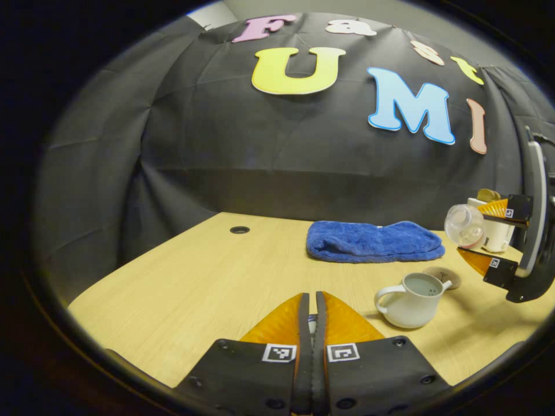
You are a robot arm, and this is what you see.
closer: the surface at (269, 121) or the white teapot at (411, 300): the white teapot at (411, 300)
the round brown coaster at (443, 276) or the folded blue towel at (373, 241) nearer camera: the round brown coaster
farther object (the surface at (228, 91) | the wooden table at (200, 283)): the surface at (228, 91)
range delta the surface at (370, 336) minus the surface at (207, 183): -604 mm
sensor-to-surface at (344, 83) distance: 502 mm
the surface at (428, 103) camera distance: 429 mm
